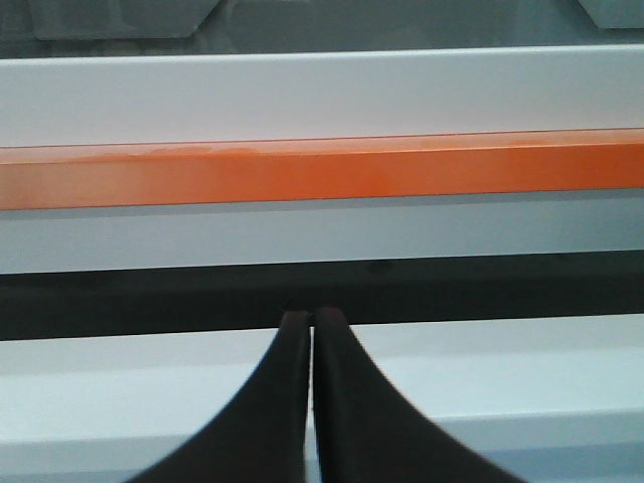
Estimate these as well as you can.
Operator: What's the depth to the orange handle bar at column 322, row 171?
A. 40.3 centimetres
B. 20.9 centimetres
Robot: B
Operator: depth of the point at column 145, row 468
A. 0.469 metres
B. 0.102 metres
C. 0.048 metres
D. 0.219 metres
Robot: D
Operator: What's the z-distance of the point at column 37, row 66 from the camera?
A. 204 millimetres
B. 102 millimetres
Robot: A
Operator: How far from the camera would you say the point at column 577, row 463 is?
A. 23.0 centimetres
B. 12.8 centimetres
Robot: A
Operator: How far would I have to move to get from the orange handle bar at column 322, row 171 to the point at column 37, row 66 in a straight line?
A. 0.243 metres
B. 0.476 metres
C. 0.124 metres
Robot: C
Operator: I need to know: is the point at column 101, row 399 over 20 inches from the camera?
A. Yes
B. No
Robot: B
